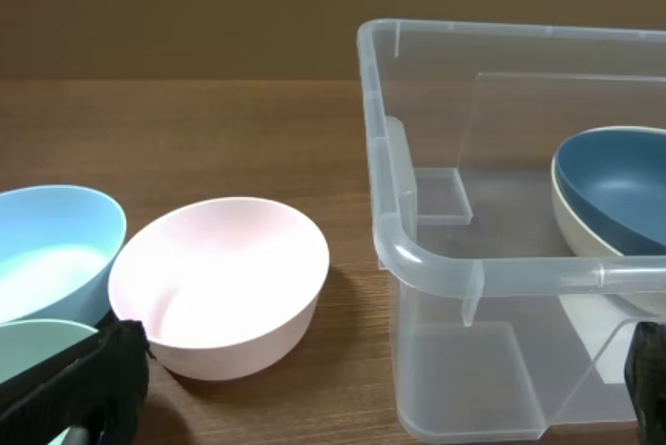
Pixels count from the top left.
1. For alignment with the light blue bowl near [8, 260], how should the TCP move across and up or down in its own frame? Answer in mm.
left 252mm, down 126mm
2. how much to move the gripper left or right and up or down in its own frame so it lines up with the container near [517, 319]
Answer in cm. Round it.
right 5cm, down 6cm
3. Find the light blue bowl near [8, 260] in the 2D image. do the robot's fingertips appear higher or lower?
lower
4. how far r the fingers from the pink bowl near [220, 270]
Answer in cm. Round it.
26cm
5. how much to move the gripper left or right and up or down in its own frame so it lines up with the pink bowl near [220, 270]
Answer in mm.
left 112mm, down 133mm
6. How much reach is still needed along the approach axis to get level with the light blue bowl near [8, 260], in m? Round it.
0.20m
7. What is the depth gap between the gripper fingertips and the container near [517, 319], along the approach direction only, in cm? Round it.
7cm
